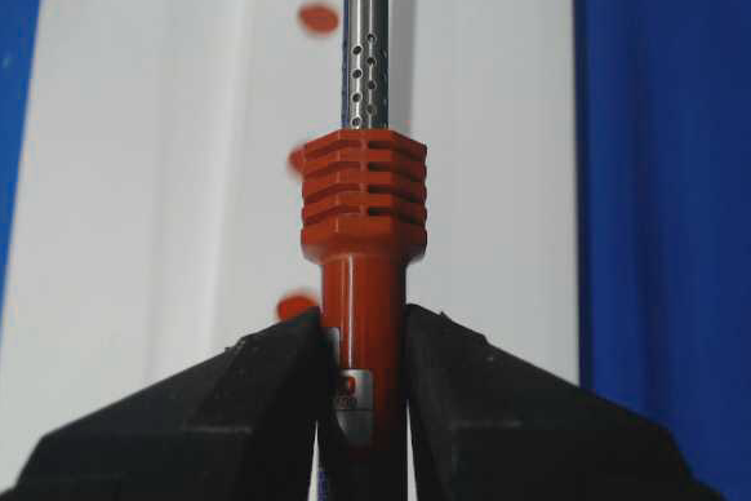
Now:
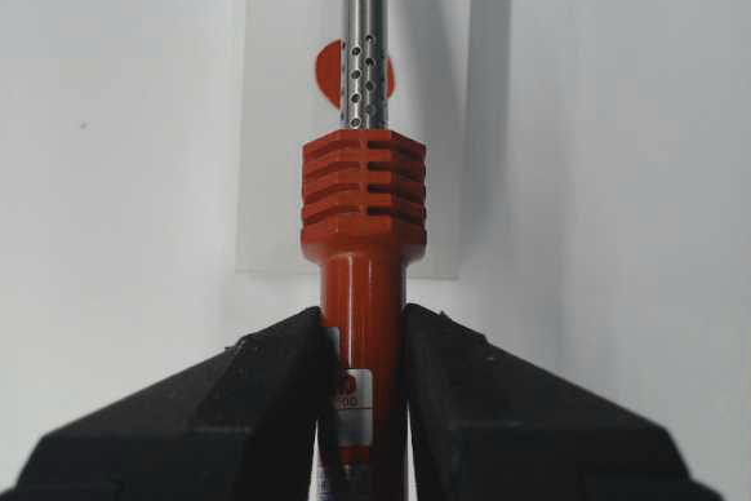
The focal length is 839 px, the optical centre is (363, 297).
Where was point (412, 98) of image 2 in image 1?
hidden
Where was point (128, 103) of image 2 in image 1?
[152, 331]
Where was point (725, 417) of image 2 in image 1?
out of view
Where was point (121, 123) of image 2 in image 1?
[146, 344]
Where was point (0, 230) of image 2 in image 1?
[53, 416]
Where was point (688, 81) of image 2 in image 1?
[536, 329]
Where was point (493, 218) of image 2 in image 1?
hidden
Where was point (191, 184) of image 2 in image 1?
hidden
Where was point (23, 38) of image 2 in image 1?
[83, 283]
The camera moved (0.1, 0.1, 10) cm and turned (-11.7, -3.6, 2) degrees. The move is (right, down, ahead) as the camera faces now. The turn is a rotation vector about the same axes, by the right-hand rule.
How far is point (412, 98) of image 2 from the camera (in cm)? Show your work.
In image 1: hidden, so can't triangulate
Depth ≈ 21.0 cm
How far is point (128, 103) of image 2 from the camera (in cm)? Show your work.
In image 1: (152, 331)
Lens distortion: small
Corrected for the turn = (152, 331) rotated by (11.7, 3.6, -2) degrees = (204, 166)
Parallax in x = 204 − 128 = 76 px
Pixels from centre = 204 − 363 = -159 px
Depth = (focal length × move right − pixels from centre × move ahead) ÷ parallax = (839 × 0.1 − (-159) × 10) ÷ 76 = (83.9 − (-1590)) ÷ 76 = 1673.9 ÷ 76 = 22.0 cm
